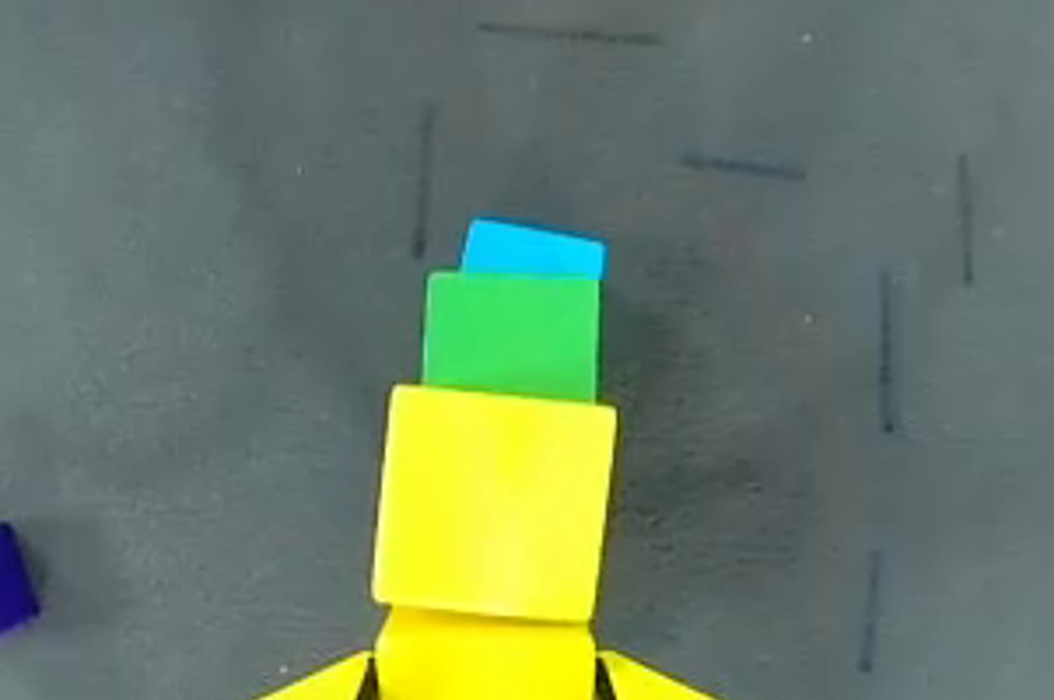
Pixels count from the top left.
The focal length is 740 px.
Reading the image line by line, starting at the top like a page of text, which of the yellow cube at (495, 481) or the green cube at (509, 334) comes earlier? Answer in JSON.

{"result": "the green cube"}

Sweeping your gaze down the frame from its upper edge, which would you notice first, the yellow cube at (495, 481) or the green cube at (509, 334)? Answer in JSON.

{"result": "the green cube"}

